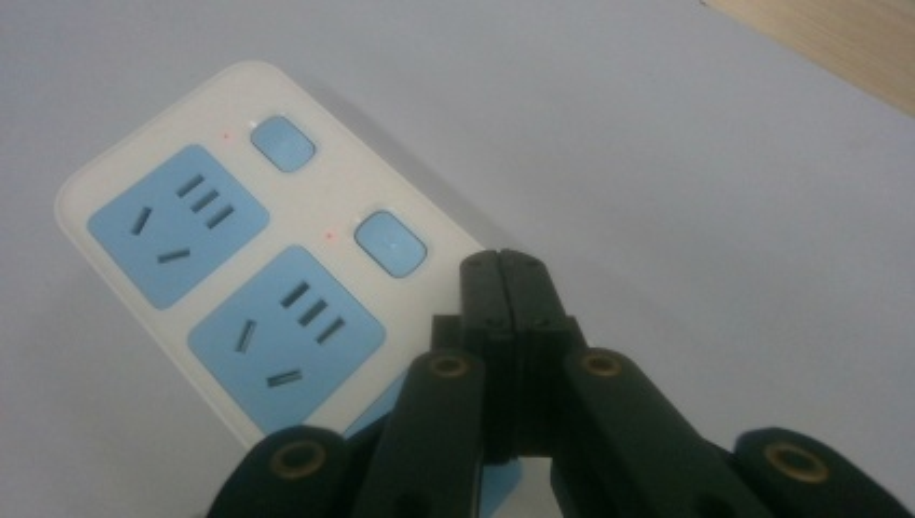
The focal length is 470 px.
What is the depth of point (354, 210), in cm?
12.1
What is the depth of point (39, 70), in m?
0.166
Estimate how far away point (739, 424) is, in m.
0.134
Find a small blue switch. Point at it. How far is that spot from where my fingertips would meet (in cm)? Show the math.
Where the fingertips would meet: pixel (493, 286), depth ≈ 11.2 cm
Small blue switch: pixel (281, 141), depth ≈ 12.7 cm
Forward = object depth − fingertip depth = 12.7 − 11.2 = 1.5 cm
Right of the fingertips ≈ -5.6 cm
Down from the fingertips ≈ -3.8 cm
Total distance = √(forward² + right² + down²) = √(1.5² + (-5.6)² + (-3.8)²) = 6.9 cm
